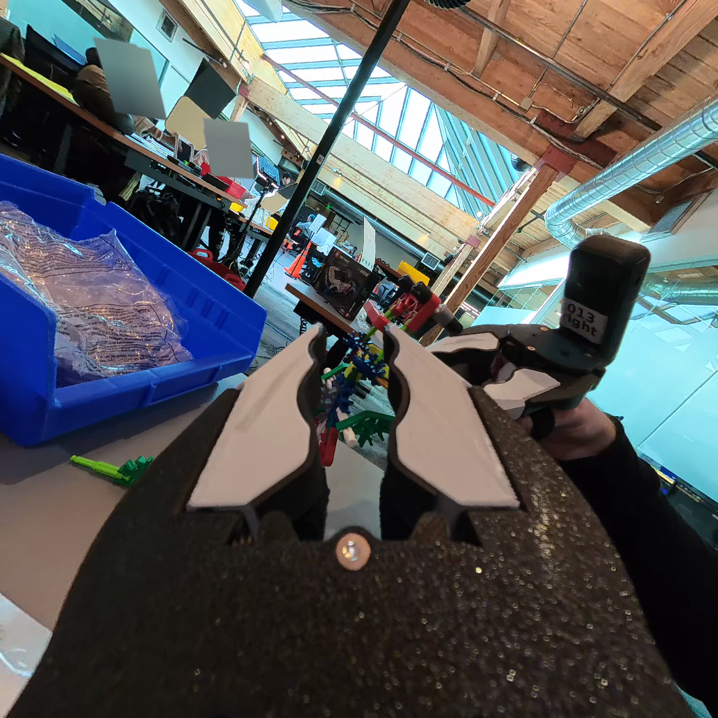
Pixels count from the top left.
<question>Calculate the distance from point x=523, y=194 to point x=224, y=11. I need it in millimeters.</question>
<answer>5832 mm or so.</answer>
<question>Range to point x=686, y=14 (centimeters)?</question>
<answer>Approximately 181.8 cm.</answer>
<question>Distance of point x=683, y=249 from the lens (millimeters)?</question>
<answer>Somewhere near 2629 mm.</answer>
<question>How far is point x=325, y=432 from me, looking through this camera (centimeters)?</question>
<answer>19.3 cm.</answer>
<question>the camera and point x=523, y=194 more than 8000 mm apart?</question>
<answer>No</answer>
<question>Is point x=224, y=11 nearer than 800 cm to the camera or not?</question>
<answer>Yes</answer>
